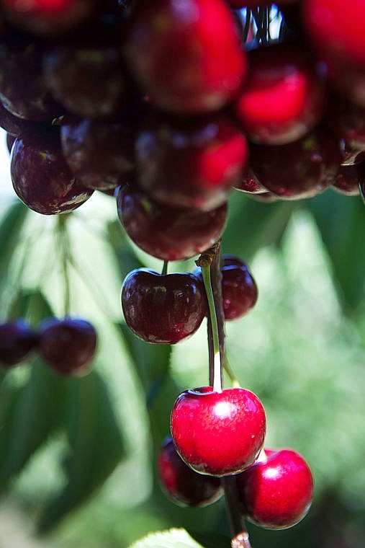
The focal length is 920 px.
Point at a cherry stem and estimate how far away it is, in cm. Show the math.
Location: (213, 331)
Opposite edges: (206, 266), (219, 391)
Size in the image = √((219 − 206)² + (391 − 266)²) = 126 px
Real size ≈ 3.4 cm
Depth = focal length × real size ÷ size in the image = 920 × 3.4 ÷ 126 = 24.8 cm
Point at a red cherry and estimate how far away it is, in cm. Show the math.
Location: (189, 161)
Opposite edges: (137, 164), (245, 158)
Size in the image = √((245 − 137)² + (164 − 158)²) = 108 px
Real size ≈ 2.2 cm
Depth = focal length × real size ÷ size in the image = 920 × 2.2 ÷ 108 = 18.7 cm
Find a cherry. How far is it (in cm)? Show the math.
Location: (168, 225)
Opposite edges: (118, 212), (217, 238)
Size in the image = √((217 − 118)² + (238 − 212)²) = 102 px
Real size ≈ 2.3 cm
Depth = focal length × real size ÷ size in the image = 920 × 2.3 ÷ 102 = 20.7 cm
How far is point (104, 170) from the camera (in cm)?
20.4
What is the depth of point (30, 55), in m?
0.204
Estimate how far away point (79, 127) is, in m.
0.205
